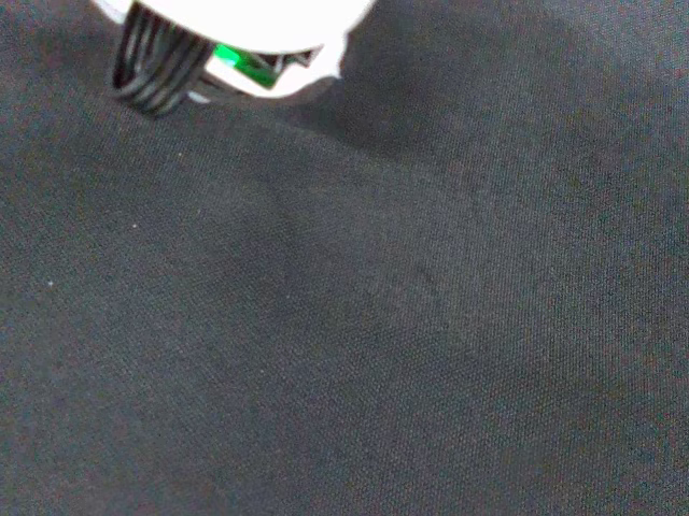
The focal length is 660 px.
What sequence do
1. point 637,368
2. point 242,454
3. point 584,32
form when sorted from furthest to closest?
point 584,32 → point 637,368 → point 242,454

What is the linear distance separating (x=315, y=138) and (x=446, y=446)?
74 millimetres

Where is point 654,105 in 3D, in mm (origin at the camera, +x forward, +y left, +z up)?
(173, -80, 40)

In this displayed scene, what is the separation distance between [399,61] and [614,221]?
65 mm

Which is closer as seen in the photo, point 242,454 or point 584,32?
point 242,454

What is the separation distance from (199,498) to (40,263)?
0.182 feet

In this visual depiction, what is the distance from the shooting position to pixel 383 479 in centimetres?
12.8

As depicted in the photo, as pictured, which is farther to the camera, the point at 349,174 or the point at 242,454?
the point at 349,174

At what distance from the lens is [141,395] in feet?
0.41

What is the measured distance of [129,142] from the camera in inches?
5.66

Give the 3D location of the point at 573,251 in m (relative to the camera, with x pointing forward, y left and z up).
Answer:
(0.153, -0.052, 0.002)

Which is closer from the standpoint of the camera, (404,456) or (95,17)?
(404,456)

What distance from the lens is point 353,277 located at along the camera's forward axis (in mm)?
142

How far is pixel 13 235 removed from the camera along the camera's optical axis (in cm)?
13.2

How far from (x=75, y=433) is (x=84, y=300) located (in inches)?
1.01

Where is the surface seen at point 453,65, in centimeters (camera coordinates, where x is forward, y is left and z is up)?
(16.6, -2.7, 4.9)

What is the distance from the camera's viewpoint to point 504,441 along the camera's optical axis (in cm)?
13.5

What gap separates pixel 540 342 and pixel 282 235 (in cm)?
6.1

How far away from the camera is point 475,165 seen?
157 mm

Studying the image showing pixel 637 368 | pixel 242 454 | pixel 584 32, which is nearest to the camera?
pixel 242 454

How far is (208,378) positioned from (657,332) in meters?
0.10

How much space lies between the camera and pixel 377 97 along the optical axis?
0.522 feet

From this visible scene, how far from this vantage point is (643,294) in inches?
6.00
